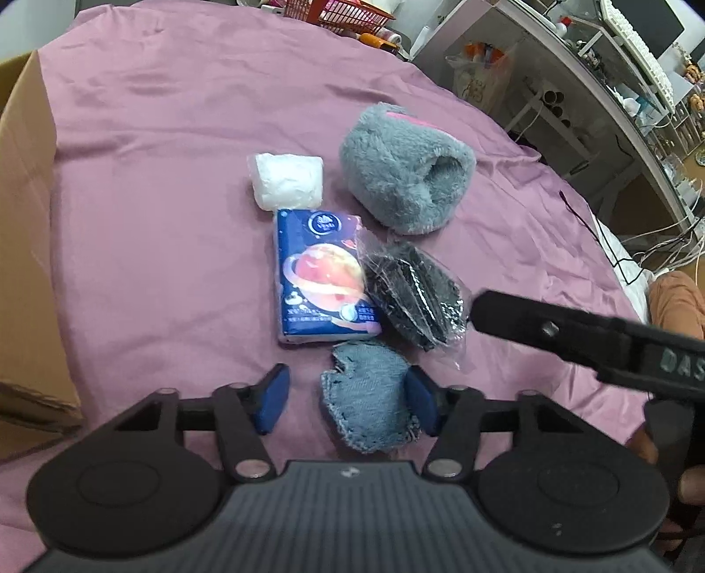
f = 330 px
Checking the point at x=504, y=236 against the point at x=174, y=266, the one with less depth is the point at x=174, y=266.
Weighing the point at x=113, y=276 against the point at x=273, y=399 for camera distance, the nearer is the point at x=273, y=399.
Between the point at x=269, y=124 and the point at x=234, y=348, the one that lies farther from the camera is the point at x=269, y=124.
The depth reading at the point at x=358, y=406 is 5.5 in.
